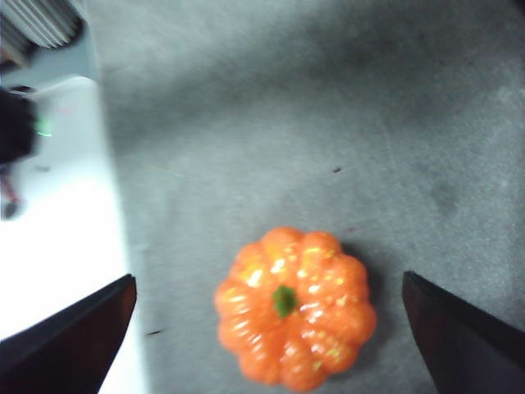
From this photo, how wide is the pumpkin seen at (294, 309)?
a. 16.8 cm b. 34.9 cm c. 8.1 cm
c

